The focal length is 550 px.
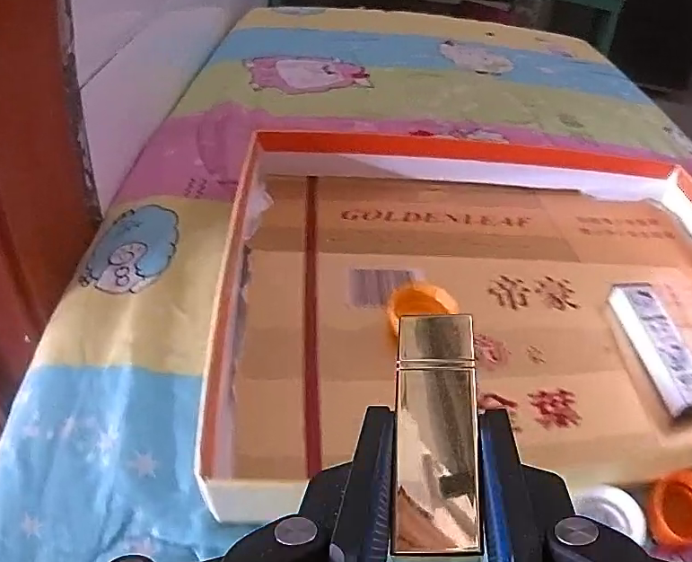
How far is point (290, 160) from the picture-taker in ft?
1.126

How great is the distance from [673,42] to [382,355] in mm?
2471

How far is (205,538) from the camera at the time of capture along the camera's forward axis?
7.02 inches

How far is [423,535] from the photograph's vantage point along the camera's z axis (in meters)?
0.102

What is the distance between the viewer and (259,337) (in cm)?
24.4

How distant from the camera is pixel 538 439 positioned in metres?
0.214

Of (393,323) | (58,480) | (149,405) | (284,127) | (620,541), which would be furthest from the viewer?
(284,127)

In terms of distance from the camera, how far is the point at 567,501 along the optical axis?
8.6 centimetres

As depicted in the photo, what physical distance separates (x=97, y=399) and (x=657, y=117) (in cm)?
58.4

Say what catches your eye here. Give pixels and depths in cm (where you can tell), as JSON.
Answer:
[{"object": "white cap", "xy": [602, 512]}, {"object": "gold rectangular case", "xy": [436, 438], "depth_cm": 11.4}, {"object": "table", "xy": [111, 429], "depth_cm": 20.8}]

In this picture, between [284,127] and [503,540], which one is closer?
[503,540]

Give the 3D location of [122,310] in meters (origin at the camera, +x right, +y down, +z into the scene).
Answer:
(-0.111, 0.014, 0.258)

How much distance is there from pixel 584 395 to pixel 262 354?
14.5cm

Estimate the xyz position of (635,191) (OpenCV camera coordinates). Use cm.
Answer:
(20.8, -6.6, 36.0)

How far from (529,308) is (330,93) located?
288 mm

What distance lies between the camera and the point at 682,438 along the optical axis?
8.32 inches

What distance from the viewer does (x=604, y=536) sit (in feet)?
0.237

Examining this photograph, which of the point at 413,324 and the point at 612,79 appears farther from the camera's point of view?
the point at 612,79
